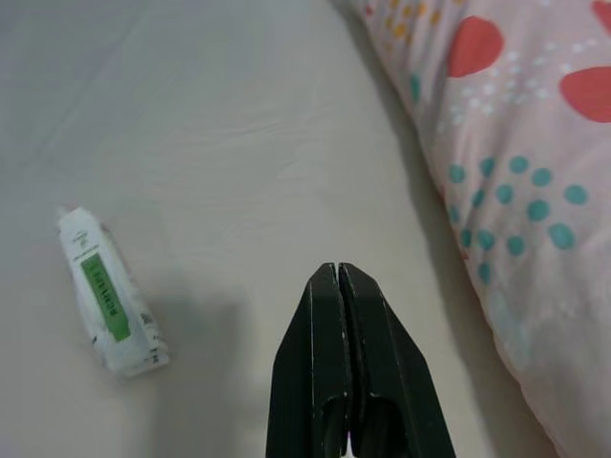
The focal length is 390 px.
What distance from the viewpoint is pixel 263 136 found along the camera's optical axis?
40.8cm

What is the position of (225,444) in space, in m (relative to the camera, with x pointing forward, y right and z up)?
(0.264, -0.056, -0.149)

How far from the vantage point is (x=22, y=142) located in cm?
42.4

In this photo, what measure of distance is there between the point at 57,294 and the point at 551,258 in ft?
1.208

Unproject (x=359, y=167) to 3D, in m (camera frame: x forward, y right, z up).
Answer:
(0.376, 0.050, 0.057)

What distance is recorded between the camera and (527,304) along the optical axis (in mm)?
240

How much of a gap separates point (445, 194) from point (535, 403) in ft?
0.511

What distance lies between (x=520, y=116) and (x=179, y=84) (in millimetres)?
371

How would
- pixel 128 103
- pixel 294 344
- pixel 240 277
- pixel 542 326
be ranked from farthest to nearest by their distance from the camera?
pixel 128 103 → pixel 240 277 → pixel 542 326 → pixel 294 344

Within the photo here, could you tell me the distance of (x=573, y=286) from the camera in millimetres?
224

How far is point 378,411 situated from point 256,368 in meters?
0.236

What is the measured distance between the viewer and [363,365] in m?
0.072

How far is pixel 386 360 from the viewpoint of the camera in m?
0.072

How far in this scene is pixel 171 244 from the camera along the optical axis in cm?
33.9

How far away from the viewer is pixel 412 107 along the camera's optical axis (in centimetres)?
36.1

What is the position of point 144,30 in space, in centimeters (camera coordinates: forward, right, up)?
(53.8, -22.9, 27.4)

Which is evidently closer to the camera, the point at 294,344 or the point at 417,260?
the point at 294,344

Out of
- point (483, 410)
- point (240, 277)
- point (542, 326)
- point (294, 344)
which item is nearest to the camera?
point (294, 344)

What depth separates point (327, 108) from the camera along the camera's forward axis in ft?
1.395

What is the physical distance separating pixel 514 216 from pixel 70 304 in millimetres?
344

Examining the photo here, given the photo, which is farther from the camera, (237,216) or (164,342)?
(237,216)

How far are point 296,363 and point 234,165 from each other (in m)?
0.331

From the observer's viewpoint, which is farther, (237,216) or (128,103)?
(128,103)
